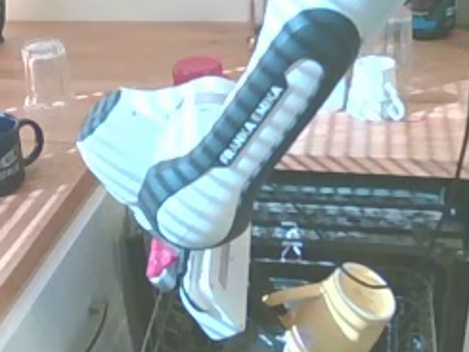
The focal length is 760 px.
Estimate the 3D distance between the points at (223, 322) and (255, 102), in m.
0.280
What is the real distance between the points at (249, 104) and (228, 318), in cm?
27.5
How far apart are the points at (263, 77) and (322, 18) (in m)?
0.063
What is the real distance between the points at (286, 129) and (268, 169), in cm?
4.2
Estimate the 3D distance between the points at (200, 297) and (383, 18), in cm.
33.7
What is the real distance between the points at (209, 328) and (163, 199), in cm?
19.9
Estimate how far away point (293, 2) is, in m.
0.581
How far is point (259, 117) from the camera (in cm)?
60.4
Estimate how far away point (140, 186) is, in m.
0.758
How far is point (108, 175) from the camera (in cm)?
75.7
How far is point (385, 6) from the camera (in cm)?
58.4
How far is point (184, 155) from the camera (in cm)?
65.2
